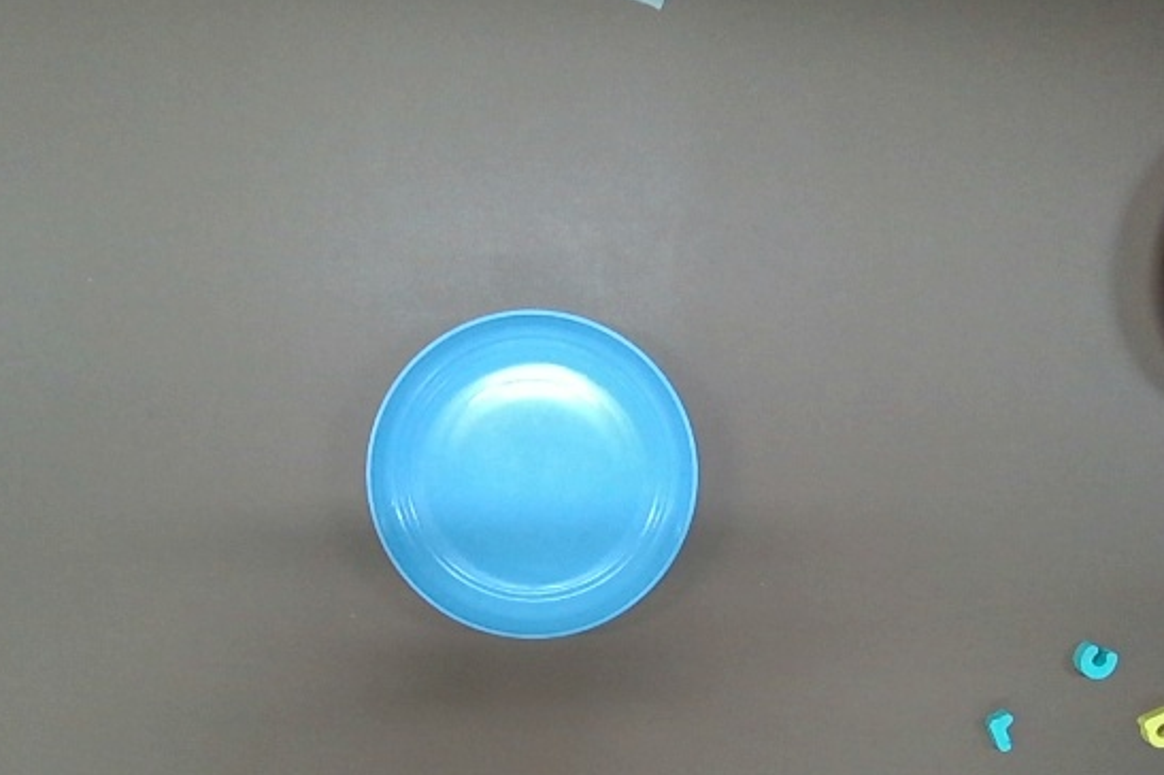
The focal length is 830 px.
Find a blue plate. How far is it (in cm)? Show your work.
Position in the image: (533, 448)
Edges: (416, 358), (648, 590)
Apparent size = √((648 − 416)² + (590 − 358)²) = 328 px
Actual size ≈ 19.7 cm
Distance = focal length × actual size ÷ apparent size = 830 × 19.7 ÷ 328 = 49.9 cm
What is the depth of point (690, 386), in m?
0.508
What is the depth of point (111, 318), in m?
0.493
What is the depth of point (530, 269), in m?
0.494
